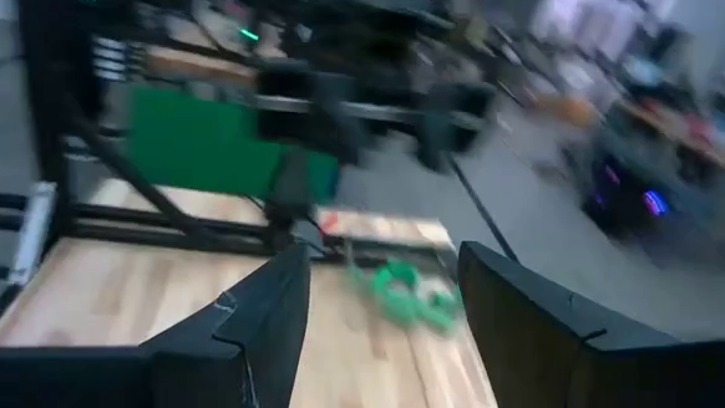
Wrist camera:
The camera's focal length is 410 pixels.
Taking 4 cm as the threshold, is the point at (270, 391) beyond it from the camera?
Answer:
Yes.
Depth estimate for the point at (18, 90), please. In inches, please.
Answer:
99.8 in.
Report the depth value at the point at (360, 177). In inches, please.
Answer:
113.0 in.
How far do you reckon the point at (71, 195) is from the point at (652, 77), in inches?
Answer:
166.0 in.
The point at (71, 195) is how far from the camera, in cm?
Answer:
63.7 cm.
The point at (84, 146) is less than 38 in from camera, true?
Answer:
Yes.
